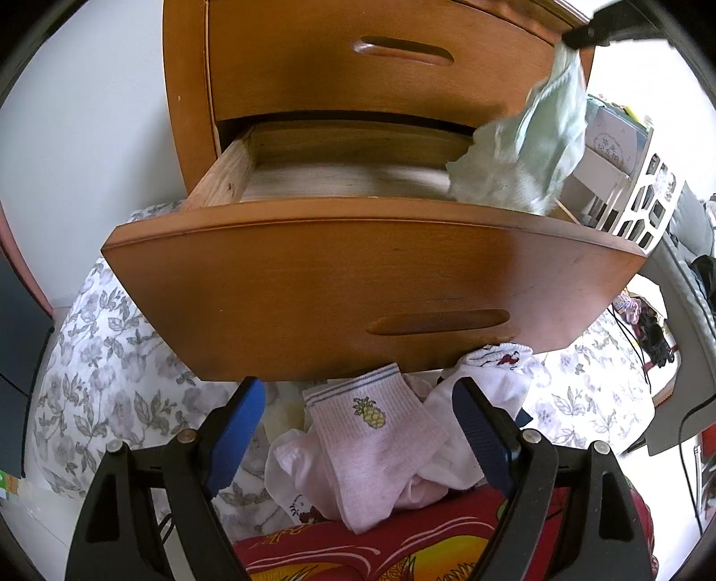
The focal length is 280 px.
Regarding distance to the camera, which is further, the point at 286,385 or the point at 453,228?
the point at 286,385

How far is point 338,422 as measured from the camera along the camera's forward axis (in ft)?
0.57

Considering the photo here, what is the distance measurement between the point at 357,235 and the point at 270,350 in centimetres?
10.3

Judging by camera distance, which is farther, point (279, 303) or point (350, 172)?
point (350, 172)

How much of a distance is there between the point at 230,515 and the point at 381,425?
0.23m

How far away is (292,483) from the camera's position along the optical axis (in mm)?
214

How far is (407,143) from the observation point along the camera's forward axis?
1.152ft

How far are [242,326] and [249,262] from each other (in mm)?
51

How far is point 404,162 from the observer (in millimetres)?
375

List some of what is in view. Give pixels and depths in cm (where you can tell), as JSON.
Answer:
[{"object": "red patterned cloth", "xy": [358, 549]}, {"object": "white basket", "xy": [645, 209]}, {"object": "floral bedspread", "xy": [103, 357]}, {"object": "open wooden drawer", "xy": [358, 277], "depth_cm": 12.9}, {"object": "pink pineapple sock", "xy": [376, 447], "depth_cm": 16.3}]

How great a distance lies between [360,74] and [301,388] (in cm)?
36.2

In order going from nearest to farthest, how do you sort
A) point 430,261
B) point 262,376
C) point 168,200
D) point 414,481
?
point 430,261 < point 414,481 < point 262,376 < point 168,200

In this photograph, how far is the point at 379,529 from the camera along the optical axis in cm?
12.5

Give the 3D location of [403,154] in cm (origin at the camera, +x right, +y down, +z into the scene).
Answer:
(7.1, -23.1, 36.6)

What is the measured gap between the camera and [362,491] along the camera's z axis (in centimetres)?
14.1

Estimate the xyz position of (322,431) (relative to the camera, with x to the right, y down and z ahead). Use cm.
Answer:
(-2.3, 8.3, 16.8)

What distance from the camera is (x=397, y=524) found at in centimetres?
12.8

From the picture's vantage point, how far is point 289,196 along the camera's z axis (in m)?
0.29
